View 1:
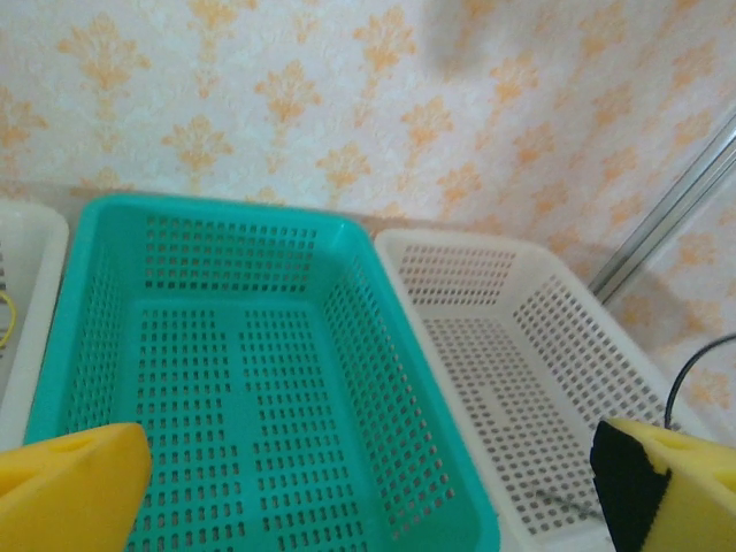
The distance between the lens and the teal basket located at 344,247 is 48.4 cm.
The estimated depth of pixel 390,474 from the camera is 36.8 cm.
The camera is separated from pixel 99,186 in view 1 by 40.3 cm.
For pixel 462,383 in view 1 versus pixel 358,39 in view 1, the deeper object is pixel 462,383 in view 1.
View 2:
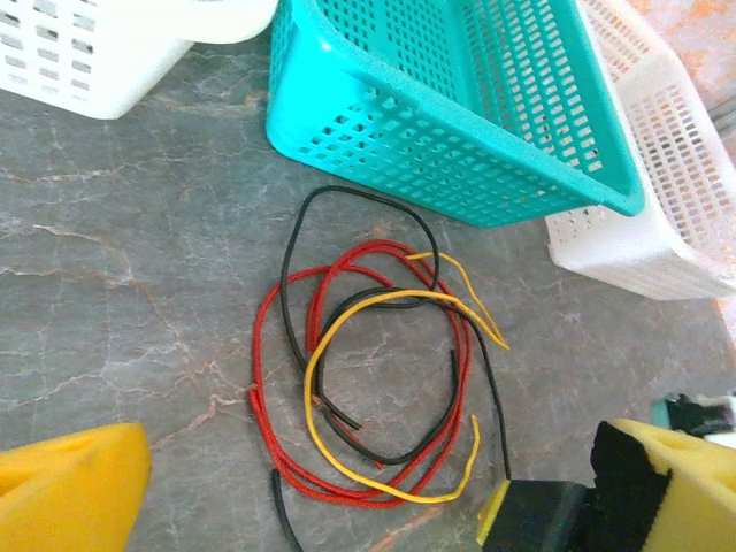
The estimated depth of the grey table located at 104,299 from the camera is 18.9 cm.
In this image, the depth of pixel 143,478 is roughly 9.4 cm.
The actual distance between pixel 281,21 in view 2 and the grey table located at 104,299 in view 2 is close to 17.5 cm.
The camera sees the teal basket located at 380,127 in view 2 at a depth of 22.5 cm.
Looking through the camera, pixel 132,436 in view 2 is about 8.9 cm away.
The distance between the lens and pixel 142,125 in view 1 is 37.8 cm.
